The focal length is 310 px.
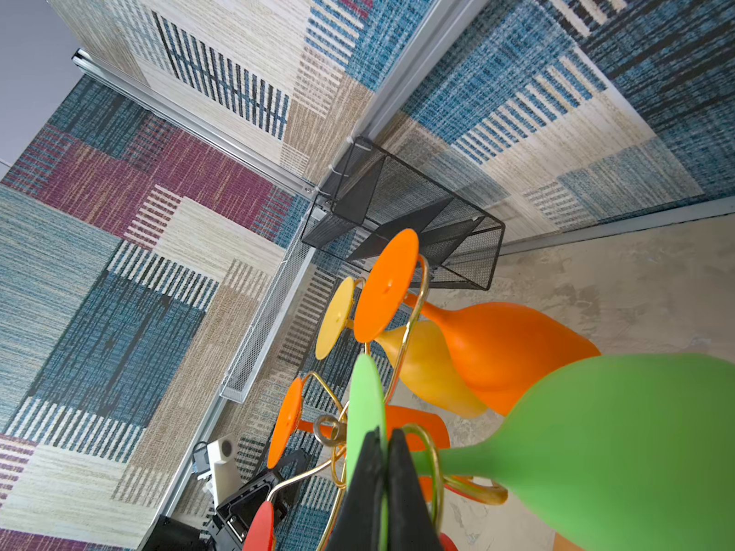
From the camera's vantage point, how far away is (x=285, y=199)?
842 millimetres

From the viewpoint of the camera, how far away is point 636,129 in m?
0.338

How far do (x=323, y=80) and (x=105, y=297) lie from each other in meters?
0.625

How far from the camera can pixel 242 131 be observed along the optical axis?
2.338 feet

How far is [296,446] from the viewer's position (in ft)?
2.659

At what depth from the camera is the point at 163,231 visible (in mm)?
736

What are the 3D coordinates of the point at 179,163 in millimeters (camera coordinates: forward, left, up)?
(756, 443, 248)

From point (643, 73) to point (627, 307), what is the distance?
25.2 centimetres

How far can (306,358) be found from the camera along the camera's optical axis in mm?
834

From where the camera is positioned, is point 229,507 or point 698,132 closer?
point 698,132

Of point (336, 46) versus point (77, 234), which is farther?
point (77, 234)

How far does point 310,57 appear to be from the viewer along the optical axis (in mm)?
440

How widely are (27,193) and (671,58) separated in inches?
40.82

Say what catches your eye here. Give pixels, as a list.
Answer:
- green wine glass [662, 444]

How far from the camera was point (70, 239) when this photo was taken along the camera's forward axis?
67.6cm

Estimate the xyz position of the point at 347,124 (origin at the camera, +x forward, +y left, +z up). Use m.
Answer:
(0.550, 0.033, 0.249)

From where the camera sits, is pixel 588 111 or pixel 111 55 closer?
pixel 588 111

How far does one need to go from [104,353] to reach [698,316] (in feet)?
3.252
